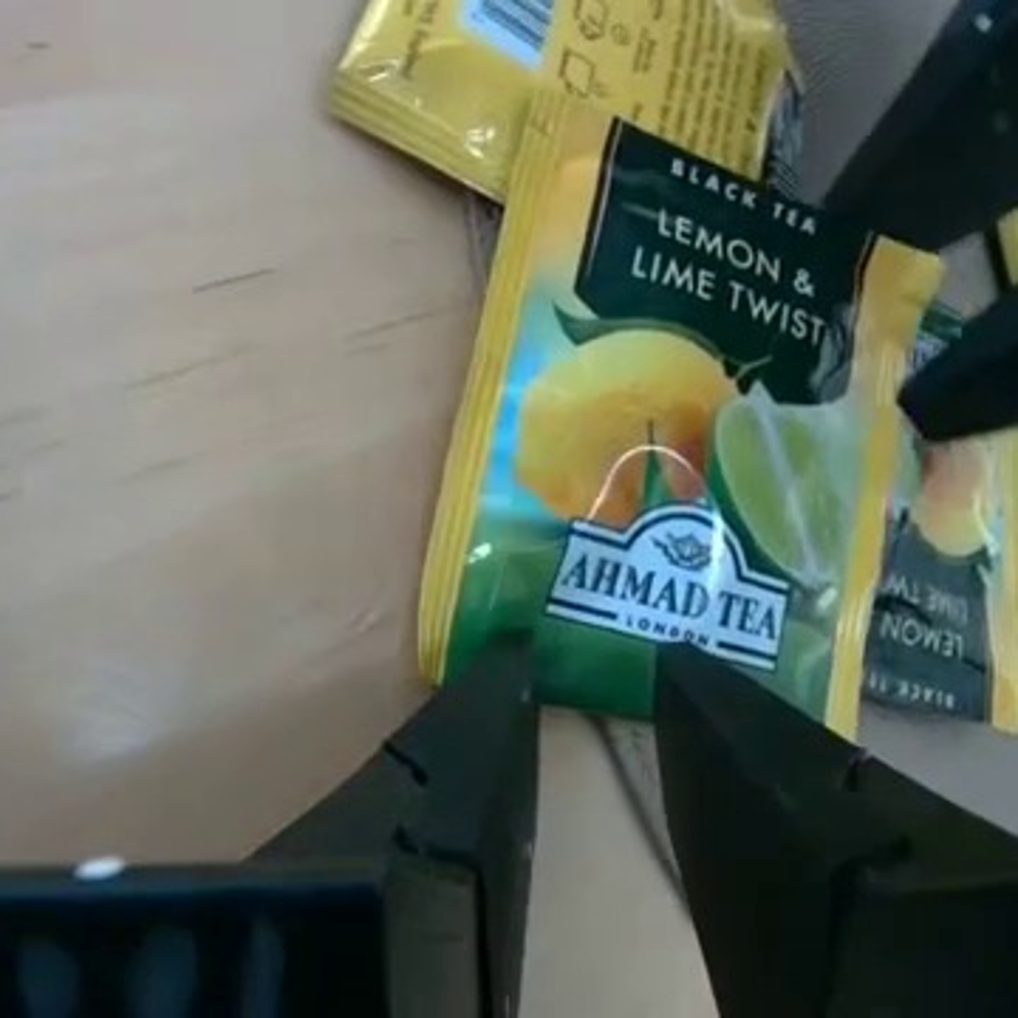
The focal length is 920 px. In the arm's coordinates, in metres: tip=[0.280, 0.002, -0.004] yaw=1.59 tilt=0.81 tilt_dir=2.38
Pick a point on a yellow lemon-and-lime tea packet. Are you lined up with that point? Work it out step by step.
Yellow lemon-and-lime tea packet: pixel (665, 465)
Spot straight below the gripper: (601, 677)
Offset right in the image ≈ 0.001 m
Offset up in the image ≈ 0.024 m
Image right, in the arm's axes = (cos(yaw), sin(yaw)) = (cos(1.59), sin(1.59)) = (-0.019, 1.000)
Image up, in the arm's axes = (-sin(yaw), cos(yaw)) = (-1.000, -0.019)
Move = offset right * image right + offset up * image up = 0.001 * (-0.019, 1.000) + 0.024 * (-1.000, -0.019) = (-0.024, 0.001) m
Goal = tip + move = (0.280, 0.002) + (-0.024, 0.001) = (0.256, 0.003) m
Distance to move = sqrt((-0.024)^2 + 0.001^2) = 0.024 m
Lined up (within 0.02 m)? 0.024 >= 0.02, so no
